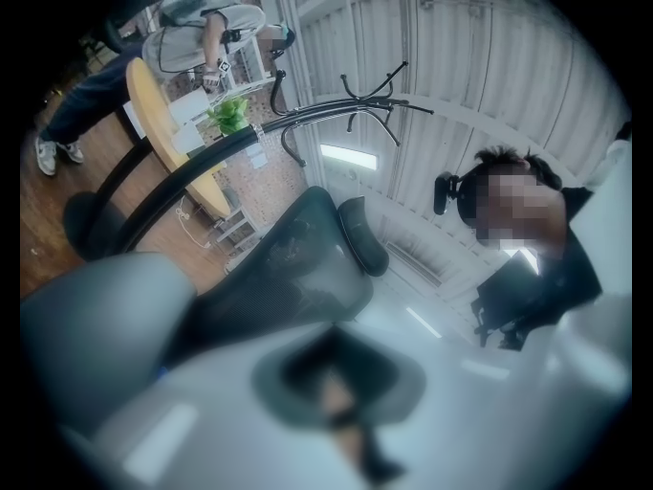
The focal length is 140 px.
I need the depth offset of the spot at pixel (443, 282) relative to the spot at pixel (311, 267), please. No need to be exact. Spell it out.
One hundred ninety-six centimetres
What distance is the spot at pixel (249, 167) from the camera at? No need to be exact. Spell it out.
Two hundred fifteen centimetres
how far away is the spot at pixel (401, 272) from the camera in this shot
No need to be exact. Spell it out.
Two hundred seventy-six centimetres
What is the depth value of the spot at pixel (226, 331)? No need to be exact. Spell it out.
Twenty-five centimetres
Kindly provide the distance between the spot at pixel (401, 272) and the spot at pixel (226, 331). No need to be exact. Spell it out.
Three hundred four centimetres
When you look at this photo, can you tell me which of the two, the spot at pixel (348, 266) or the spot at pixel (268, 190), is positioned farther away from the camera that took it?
The spot at pixel (268, 190)
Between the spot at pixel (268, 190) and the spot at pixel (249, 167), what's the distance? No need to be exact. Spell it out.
Sixty centimetres
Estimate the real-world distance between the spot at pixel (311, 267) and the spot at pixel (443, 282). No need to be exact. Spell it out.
Three hundred six centimetres
